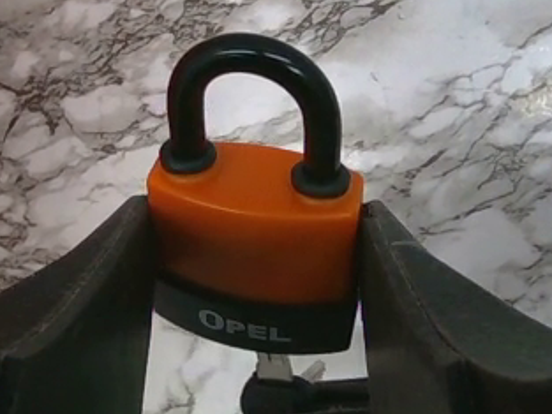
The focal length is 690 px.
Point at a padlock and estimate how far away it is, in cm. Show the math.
Position in the image: (256, 222)
Endpoints: (148, 188), (361, 199)
Span in pixels = √((361 − 148)² + (199 − 188)²) = 213 px
Real span ≈ 4.1 cm
Depth = focal length × real span ÷ span in pixels = 690 × 4.1 ÷ 213 = 13.3 cm
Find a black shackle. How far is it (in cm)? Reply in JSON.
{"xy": [268, 59], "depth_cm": 12.4}
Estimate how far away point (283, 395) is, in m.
0.173
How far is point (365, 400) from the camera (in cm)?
16.6
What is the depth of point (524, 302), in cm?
29.2
